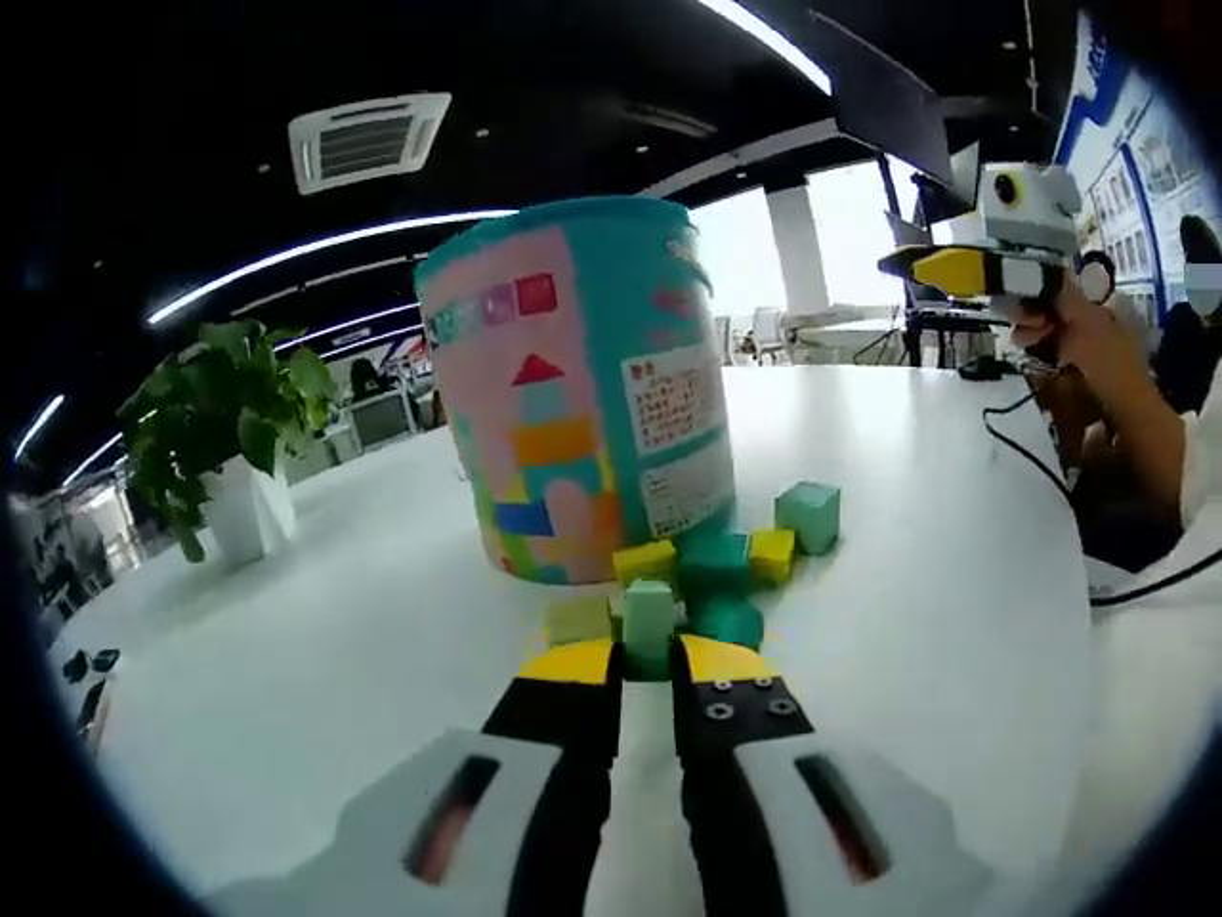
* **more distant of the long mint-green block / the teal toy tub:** The teal toy tub.
